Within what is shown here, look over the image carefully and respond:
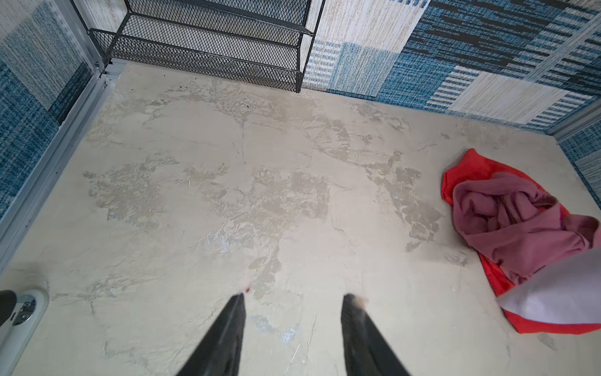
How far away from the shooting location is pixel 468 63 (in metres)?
0.52

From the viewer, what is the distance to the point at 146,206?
347 mm

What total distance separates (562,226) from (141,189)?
26.94 inches

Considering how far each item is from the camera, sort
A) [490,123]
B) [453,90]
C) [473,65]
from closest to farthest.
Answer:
1. [473,65]
2. [453,90]
3. [490,123]

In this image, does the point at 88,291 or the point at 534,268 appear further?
the point at 534,268

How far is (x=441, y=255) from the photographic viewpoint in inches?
16.74

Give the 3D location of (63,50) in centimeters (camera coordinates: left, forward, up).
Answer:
(43.9, 40.1, 23.8)

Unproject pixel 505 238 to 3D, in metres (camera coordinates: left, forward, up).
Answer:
(-0.332, 0.392, -0.076)

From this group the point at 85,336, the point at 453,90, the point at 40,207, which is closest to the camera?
the point at 85,336

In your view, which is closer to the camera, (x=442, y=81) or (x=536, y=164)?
(x=442, y=81)

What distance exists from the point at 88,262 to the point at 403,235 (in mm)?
479

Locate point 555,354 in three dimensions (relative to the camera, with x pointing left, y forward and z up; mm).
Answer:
(-402, 395, -244)

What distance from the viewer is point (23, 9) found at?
32.2 cm

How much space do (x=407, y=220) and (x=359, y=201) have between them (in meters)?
0.10

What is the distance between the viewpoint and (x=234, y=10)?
40.2 centimetres

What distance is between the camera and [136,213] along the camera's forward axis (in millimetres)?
339

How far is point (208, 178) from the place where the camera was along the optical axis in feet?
1.27

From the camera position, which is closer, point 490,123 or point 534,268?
point 534,268

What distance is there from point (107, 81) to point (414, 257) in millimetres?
655

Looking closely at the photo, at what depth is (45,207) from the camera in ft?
1.04

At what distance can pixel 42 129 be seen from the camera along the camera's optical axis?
384mm

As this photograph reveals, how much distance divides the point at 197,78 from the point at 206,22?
10.4 cm
